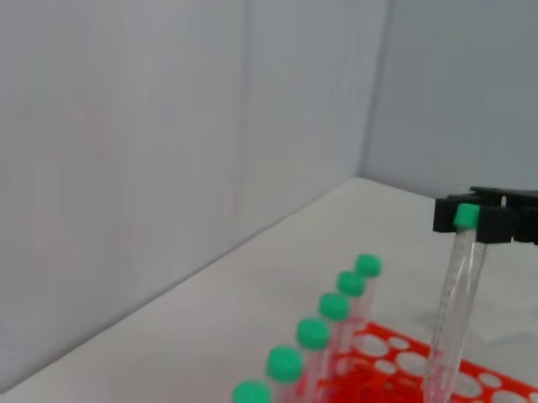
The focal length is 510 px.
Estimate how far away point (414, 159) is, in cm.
84.0
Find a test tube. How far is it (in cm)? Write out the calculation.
Position in the image: (284, 367)
Opposite edges: (266, 374), (302, 374)
Span in pixels = 302 - 266 = 36 px
Real span ≈ 2.0 cm
Depth = focal length · real span / span in pixels = 510 · 2.0 / 36 = 28.3 cm
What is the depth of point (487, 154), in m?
0.781
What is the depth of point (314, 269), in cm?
60.6
